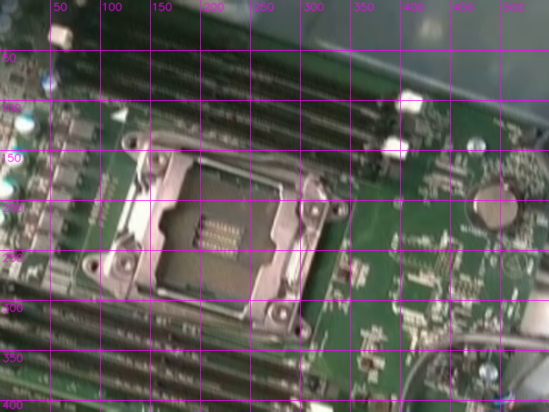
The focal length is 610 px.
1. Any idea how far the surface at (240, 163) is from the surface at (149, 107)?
About 0.047 meters apart.
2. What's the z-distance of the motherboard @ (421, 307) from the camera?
It's roughly 0.281 meters from the lens.
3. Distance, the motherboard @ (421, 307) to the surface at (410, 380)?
Around 0.035 meters, point to point.
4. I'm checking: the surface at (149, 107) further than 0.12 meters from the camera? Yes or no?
yes
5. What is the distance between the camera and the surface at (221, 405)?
The depth is 0.254 meters.
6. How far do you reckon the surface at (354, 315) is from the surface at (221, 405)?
approx 0.071 meters
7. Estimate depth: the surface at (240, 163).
0.271 meters or so.
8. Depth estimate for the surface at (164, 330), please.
It's roughly 0.253 meters from the lens.
